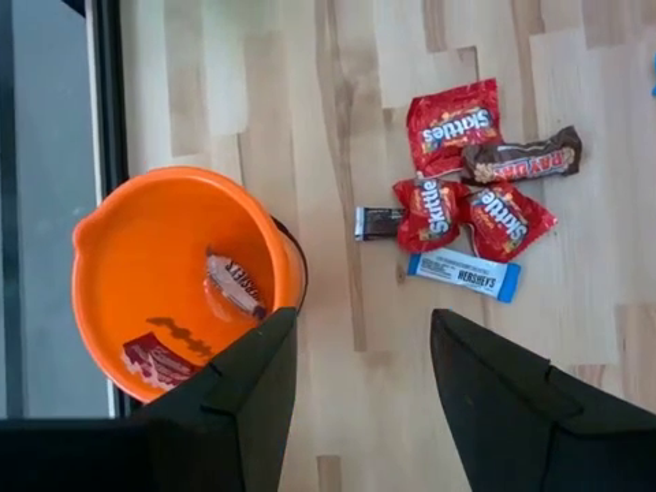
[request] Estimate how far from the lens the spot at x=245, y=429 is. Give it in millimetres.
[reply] 60 millimetres
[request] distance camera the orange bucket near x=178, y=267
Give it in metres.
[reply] 0.403 metres
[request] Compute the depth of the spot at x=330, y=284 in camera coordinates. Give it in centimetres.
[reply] 41.8 centimetres
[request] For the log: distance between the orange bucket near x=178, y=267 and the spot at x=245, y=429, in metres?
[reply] 0.366 metres
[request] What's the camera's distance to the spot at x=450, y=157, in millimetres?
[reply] 390 millimetres
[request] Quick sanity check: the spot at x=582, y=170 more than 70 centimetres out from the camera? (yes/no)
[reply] No
